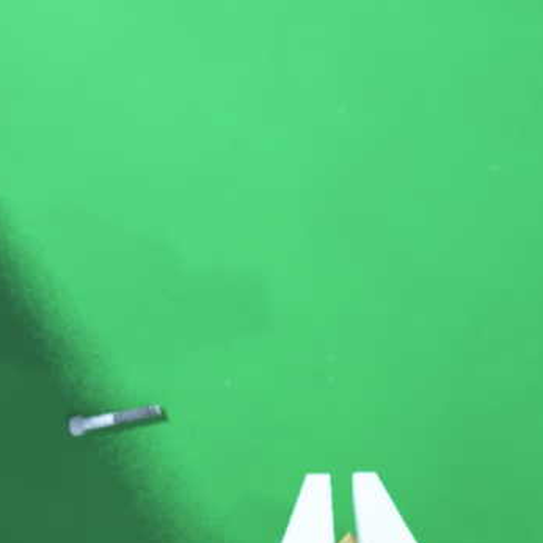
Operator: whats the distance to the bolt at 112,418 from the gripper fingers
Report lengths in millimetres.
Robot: 101mm
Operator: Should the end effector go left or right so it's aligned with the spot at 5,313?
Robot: Left
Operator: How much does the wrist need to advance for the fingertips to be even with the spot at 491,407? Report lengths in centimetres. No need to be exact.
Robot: 8cm
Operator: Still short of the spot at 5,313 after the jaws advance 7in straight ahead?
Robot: No
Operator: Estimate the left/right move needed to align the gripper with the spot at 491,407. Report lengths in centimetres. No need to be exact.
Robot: 6cm right
